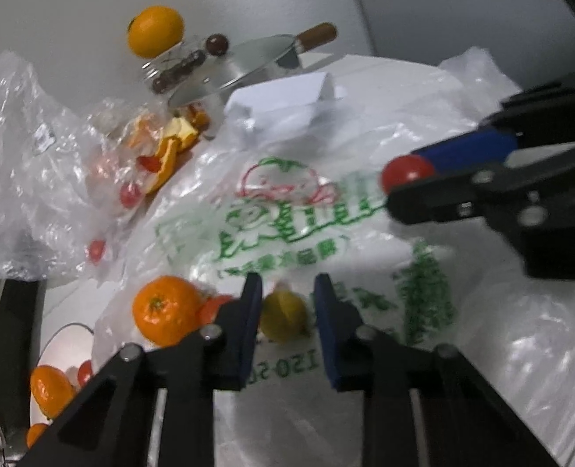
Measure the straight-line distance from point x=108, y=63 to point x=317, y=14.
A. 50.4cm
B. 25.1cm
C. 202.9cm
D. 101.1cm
A
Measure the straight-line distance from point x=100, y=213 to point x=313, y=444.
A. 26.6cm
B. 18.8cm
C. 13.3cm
A
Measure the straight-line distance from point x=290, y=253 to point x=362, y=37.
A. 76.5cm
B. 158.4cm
A
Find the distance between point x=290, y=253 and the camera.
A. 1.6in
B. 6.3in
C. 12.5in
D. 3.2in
B
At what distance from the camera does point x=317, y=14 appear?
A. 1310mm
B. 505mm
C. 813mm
B
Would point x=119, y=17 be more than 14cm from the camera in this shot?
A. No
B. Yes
B
